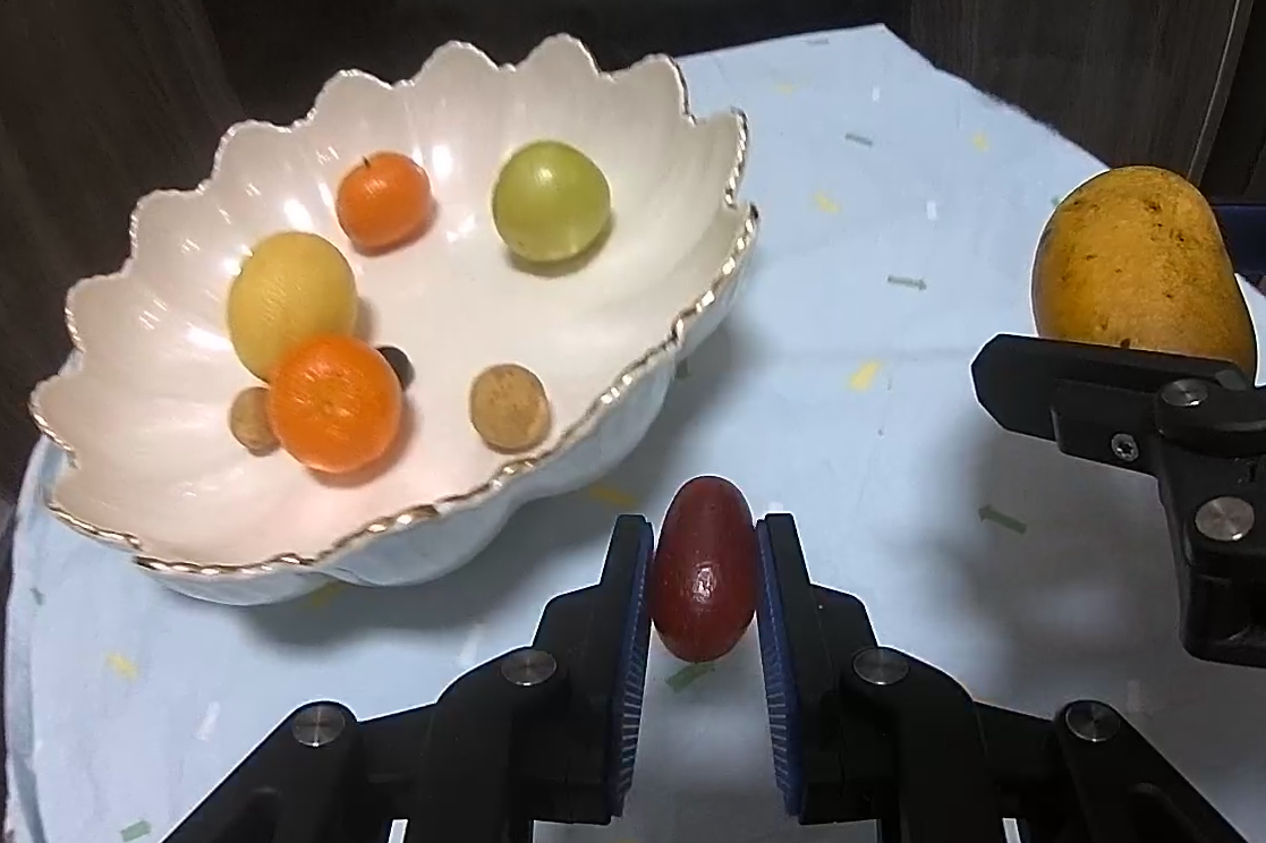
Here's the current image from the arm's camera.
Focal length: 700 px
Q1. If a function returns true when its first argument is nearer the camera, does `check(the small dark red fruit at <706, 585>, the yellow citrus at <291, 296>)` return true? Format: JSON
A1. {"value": "yes"}

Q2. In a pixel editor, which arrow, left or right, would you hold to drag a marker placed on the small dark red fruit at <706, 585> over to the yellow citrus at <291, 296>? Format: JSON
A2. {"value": "left"}

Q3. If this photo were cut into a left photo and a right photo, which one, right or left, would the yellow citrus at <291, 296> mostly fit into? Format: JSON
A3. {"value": "left"}

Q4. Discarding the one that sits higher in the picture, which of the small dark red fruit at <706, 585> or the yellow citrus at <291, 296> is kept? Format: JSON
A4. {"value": "the small dark red fruit"}

